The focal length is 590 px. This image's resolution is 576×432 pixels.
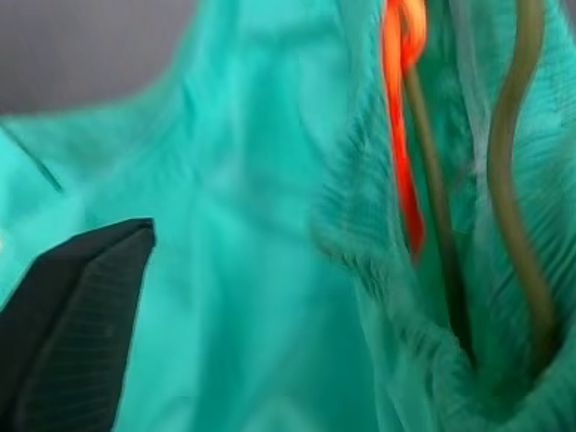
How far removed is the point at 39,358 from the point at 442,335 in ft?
0.181

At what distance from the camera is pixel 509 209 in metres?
0.081

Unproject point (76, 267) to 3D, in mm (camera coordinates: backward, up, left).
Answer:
(-78, -7, 28)

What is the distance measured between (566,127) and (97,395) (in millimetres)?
77

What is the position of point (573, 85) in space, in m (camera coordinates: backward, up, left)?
(-0.089, 0.020, -0.045)

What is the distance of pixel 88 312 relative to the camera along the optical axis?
0.077 metres

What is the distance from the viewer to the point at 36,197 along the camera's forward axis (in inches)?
9.83

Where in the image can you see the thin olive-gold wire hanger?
(517, 93)

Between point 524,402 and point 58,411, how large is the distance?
0.179 ft

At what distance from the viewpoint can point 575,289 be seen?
77 millimetres

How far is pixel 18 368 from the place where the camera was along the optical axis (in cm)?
6.4

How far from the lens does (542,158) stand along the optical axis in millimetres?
85

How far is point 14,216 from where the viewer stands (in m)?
0.249

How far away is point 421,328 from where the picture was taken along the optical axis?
9.5 centimetres

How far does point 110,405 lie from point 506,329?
5.7 centimetres
